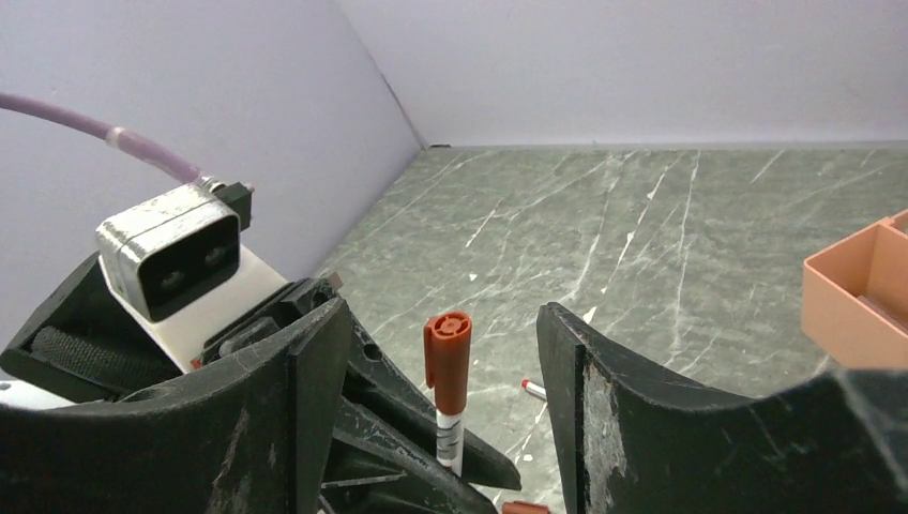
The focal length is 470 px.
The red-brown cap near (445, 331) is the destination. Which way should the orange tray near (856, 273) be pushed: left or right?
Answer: left
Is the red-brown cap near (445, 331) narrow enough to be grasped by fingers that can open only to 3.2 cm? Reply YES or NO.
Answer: YES
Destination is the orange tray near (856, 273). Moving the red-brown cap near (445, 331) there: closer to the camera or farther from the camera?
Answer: farther
